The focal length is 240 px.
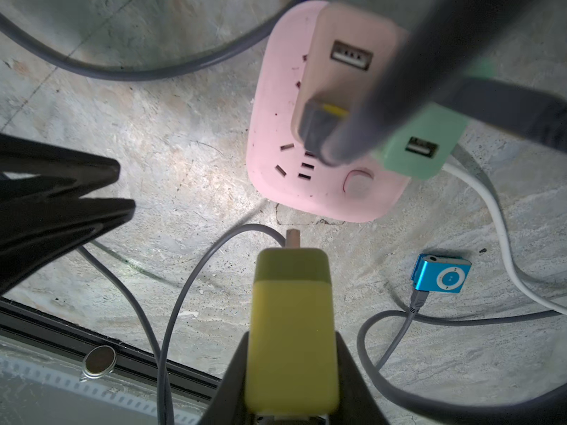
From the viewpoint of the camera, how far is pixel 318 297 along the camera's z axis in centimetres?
7.4

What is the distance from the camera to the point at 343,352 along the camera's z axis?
81mm

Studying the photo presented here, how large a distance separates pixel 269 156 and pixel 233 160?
1.69 inches

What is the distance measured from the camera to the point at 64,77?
14.5 cm

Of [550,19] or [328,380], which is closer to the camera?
[328,380]

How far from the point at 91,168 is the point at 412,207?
0.20m

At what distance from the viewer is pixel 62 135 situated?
161 millimetres

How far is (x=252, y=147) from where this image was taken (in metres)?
0.13

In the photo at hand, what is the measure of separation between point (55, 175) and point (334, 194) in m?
0.13

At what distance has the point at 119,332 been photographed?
0.856ft

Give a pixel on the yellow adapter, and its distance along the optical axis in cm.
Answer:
[291,294], 7.4 cm

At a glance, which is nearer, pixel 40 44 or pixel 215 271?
pixel 40 44

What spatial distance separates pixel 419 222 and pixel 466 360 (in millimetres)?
206

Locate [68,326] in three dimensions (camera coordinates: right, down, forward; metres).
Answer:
(-0.224, 0.110, 0.254)

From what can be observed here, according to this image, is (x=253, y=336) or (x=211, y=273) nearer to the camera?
(x=253, y=336)

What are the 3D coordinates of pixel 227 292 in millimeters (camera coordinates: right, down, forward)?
(-53, 71, 230)

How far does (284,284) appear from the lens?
76mm

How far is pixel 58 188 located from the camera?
9.7cm
